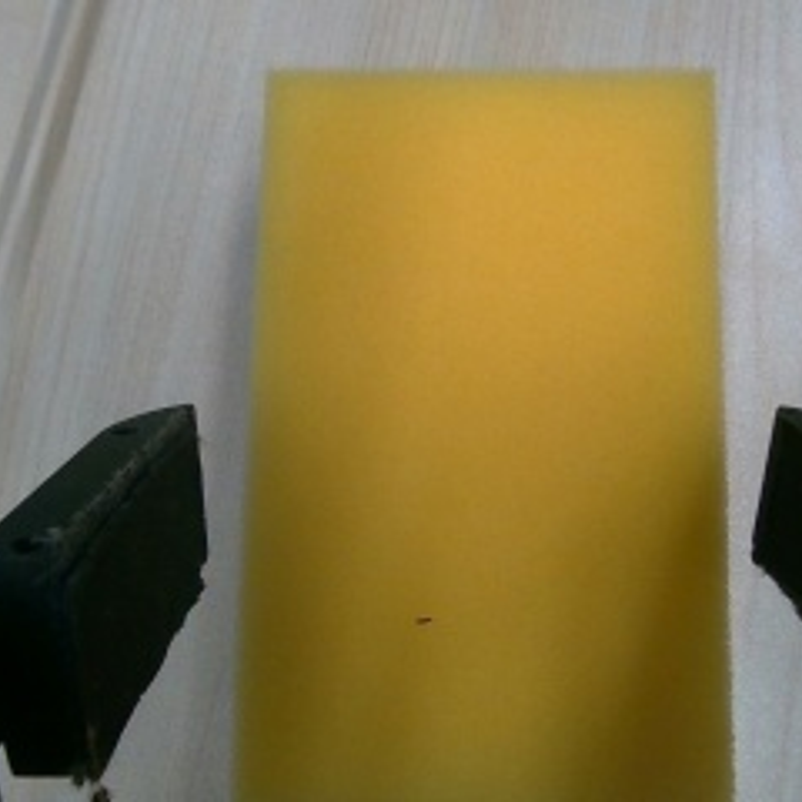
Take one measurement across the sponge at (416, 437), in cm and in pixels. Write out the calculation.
Actual span ≈ 6.7 cm
Opposite edges: (252, 437), (720, 437)
Span in the image = 720 − 252 = 468 px
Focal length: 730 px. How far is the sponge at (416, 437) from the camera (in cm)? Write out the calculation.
Distance = focal length × actual span / span in the image = 730 × 6.7 / 468 = 10.5 cm
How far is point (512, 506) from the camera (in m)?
0.101
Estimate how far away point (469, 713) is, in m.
0.099
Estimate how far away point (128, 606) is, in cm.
7.5
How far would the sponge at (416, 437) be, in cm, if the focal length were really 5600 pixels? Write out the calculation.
Distance = focal length × actual span / span in the image = 5600 × 6.7 / 468 = 80.2 cm
